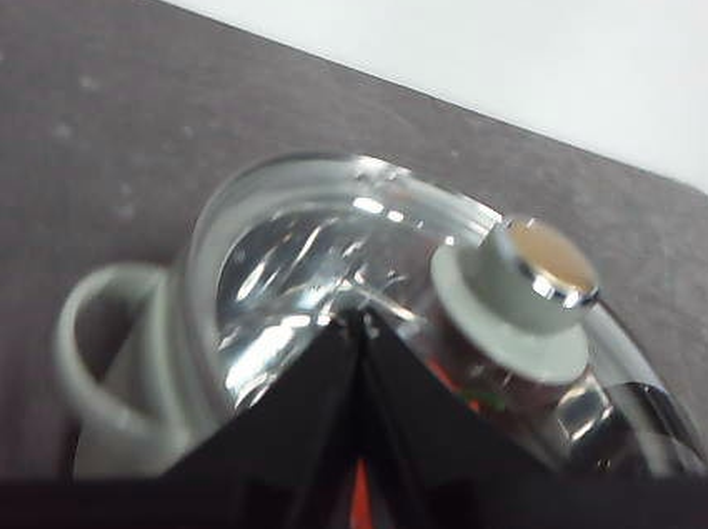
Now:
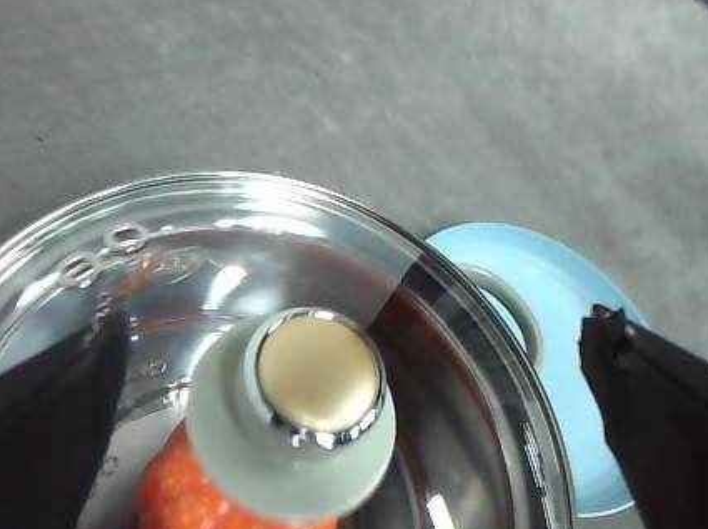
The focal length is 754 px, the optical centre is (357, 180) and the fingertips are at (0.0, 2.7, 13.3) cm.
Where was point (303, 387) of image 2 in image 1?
[544, 260]
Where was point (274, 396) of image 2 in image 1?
[521, 253]
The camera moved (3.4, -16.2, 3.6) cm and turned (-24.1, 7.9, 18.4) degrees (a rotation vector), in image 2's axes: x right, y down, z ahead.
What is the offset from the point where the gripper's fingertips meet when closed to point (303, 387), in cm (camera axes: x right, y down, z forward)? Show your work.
In image 1: (544, 260)
Lens distortion: small
Corrected for the turn = (544, 260) rotated by (24.1, -7.9, -18.4) degrees = (408, -109)
Shift in y = -109 - 387 = -496 px
Pixels from centre = -109 - 180 = -289 px
Depth = (focal length * move down - pixels from centre * move ahead) / shift = (754 * (-16.2) - (-289) * 3.6) / (-496) = (-12214.8 - (-1040.4)) / (-496) = -11174.4 / (-496) = 22.5 cm
Right of the camera = (x - centre x) * depth / focal length = (303 - 357) * 22.5 / 754 = -1.6 cm
Down from the camera = (y - centre y) * depth / focal length = (387 - 180) * 22.5 / 754 = 6.2 cm
Offset = (right, down, depth) - fingertips = (-1.6, 6.2, 22.5) - (0.0, 2.7, 13.3) = (-1.6, 3.5, 9.2) cm
Between the fingers? no
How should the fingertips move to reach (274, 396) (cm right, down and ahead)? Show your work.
In image 1: (521, 253)
Lens distortion: small
Corrected for the turn = (521, 253) rotated by (24.1, -7.9, -18.4) degrees = (384, -109)
Shift in y = -109 - 396 = -505 px
Pixels from centre = -109 - 180 = -289 px
Depth = (focal length * move down - pixels from centre * move ahead) / shift = (754 * (-16.2) - (-289) * 3.6) / (-505) = (-12214.8 - (-1040.4)) / (-505) = -11174.4 / (-505) = 22.1 cm
Right of the camera = (x - centre x) * depth / focal length = (274 - 357) * 22.1 / 754 = -2.4 cm
Down from the camera = (y - centre y) * depth / focal length = (396 - 180) * 22.1 / 754 = 6.3 cm
Offset = (right, down, depth) - fingertips = (-2.4, 6.3, 22.1) - (0.0, 2.7, 13.3) = (-2.4, 3.6, 8.8) cm
Between the fingers? no
